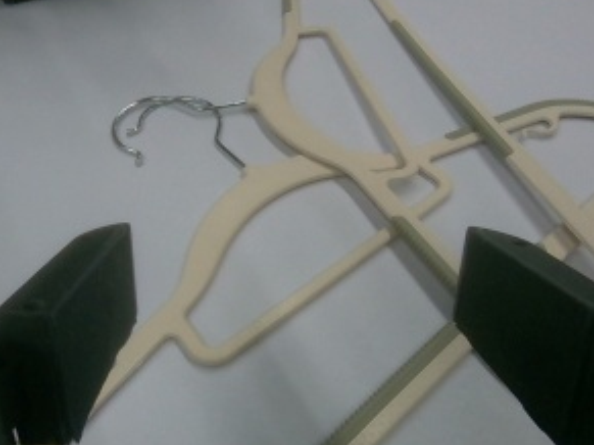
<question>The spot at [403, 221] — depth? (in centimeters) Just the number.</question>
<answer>21.6</answer>
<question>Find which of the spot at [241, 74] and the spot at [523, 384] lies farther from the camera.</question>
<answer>spot at [241, 74]</answer>
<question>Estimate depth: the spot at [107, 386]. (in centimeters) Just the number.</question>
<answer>15.5</answer>
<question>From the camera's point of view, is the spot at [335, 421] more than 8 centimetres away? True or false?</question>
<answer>true</answer>
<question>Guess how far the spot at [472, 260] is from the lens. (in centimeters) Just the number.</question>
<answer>9.5</answer>
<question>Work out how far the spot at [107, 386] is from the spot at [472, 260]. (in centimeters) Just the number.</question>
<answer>13.1</answer>
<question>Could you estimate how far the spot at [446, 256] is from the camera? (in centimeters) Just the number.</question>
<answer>20.6</answer>
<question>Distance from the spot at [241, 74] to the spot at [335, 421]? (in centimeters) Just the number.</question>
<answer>21.2</answer>
